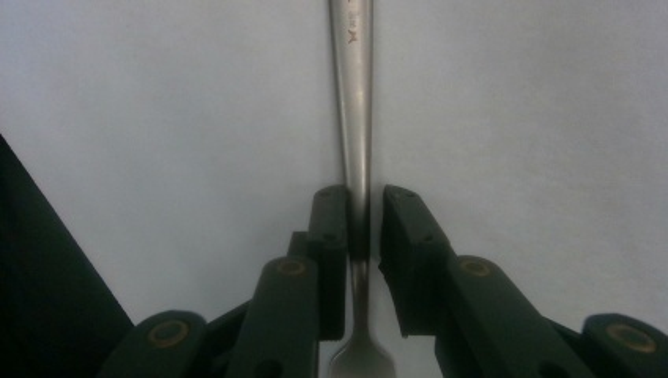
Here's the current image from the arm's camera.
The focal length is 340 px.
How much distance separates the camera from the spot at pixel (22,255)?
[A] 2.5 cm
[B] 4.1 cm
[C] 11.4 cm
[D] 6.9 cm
C
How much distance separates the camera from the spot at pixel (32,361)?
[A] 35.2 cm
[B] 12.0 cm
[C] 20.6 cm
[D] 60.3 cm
B
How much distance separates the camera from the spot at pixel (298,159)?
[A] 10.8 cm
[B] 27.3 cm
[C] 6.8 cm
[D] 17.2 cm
A
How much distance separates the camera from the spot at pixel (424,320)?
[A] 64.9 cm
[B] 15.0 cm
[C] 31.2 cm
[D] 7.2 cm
D
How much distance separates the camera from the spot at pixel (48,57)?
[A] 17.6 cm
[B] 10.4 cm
B
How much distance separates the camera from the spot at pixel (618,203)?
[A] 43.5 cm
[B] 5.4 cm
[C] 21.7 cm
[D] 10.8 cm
D
